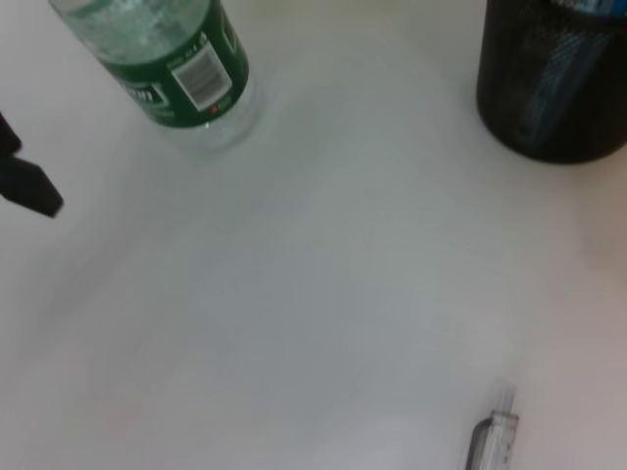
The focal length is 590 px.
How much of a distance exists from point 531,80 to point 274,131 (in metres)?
0.136

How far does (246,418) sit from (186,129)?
0.137 metres

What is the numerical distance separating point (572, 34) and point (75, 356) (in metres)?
0.254

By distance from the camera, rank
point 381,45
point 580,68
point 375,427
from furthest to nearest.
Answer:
1. point 381,45
2. point 375,427
3. point 580,68

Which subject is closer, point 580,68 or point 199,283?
point 580,68

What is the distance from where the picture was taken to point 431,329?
0.867ft

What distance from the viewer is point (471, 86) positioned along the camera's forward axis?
0.304 m

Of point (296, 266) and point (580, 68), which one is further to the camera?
point (296, 266)

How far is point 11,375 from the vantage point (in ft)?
0.957

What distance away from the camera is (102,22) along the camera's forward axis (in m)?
0.215

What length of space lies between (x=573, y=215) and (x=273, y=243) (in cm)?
14.0

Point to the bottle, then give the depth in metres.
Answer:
(171, 68), 0.242 metres

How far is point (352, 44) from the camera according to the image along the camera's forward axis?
0.328 meters

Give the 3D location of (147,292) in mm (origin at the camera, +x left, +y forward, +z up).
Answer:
(85, 295, -28)

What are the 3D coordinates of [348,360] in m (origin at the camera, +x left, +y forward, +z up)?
(-0.013, 0.266, -0.056)

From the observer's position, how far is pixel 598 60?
0.678 feet

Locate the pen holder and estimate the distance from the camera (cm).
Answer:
(558, 87), 22.7 cm

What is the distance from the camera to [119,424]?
27.4 centimetres

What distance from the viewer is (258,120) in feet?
1.055
